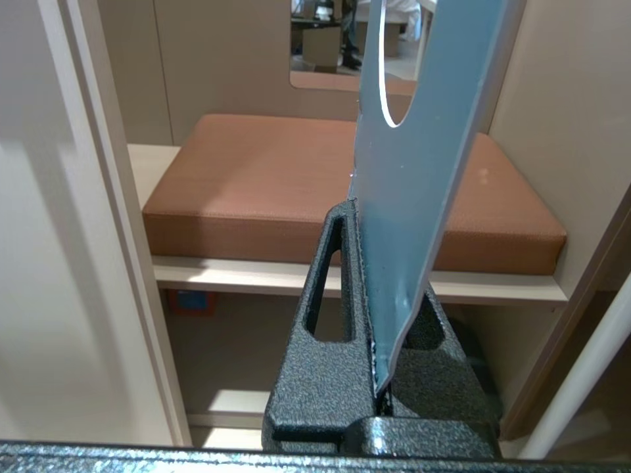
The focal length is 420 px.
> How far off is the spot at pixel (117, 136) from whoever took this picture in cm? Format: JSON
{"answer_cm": 45}
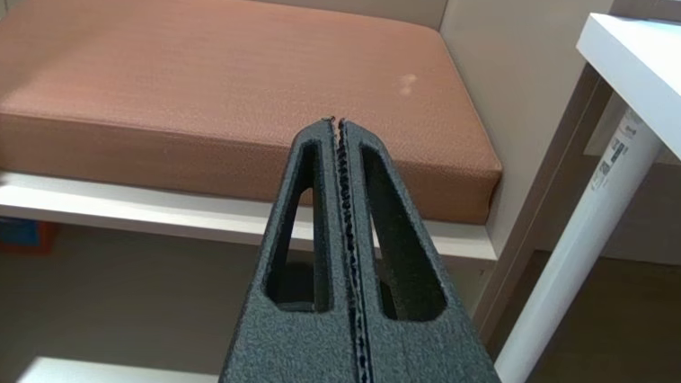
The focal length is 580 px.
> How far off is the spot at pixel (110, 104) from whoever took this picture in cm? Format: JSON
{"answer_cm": 62}
